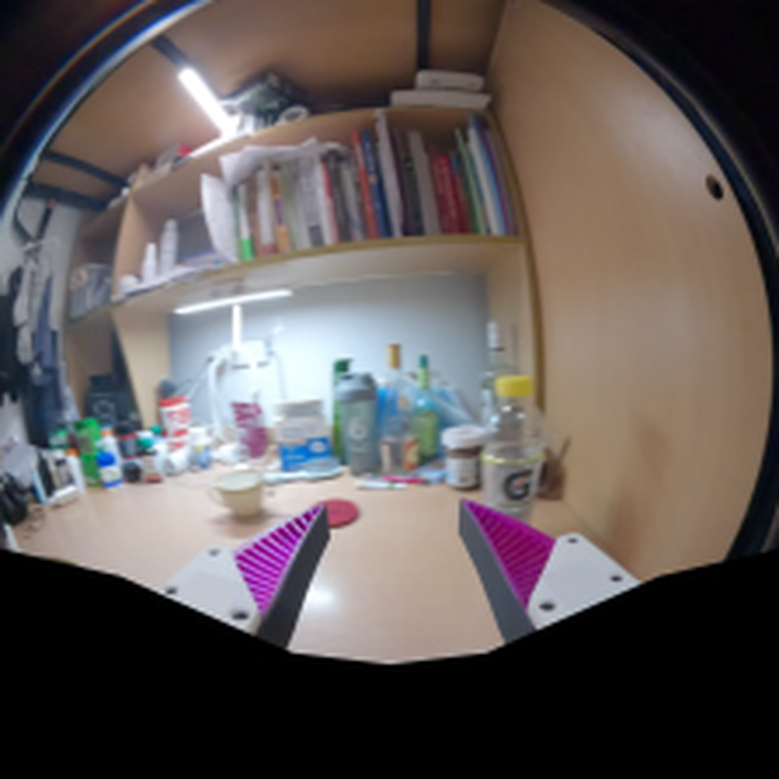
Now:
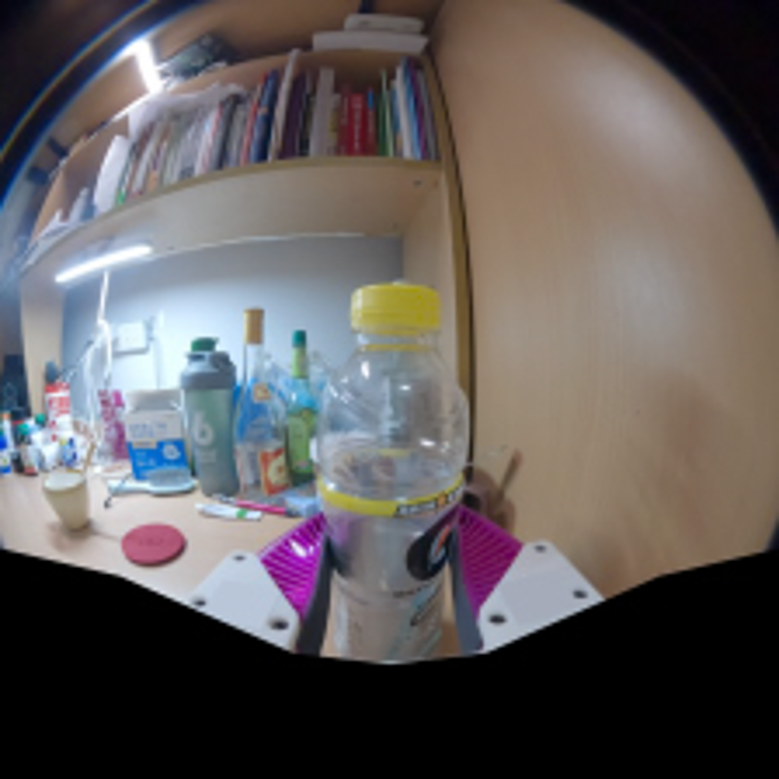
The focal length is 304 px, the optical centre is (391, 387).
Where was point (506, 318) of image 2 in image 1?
[563, 357]
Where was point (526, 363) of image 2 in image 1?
[574, 387]
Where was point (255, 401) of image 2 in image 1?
[398, 408]
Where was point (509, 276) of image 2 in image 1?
[566, 333]
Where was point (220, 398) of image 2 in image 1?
[369, 406]
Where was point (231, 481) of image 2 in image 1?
[374, 464]
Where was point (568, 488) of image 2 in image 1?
[594, 458]
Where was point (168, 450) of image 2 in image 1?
[315, 445]
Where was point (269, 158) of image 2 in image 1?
[396, 233]
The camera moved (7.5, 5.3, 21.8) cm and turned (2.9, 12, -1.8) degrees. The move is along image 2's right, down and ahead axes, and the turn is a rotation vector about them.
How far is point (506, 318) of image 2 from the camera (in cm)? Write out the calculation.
Same point in image 1: (563, 357)
Lens distortion: too large to triangulate
Estimated depth ≈ 29.2 cm
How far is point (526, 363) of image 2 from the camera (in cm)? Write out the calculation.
Same point in image 1: (574, 387)
Lens distortion: too large to triangulate
Estimated depth ≈ 26.5 cm
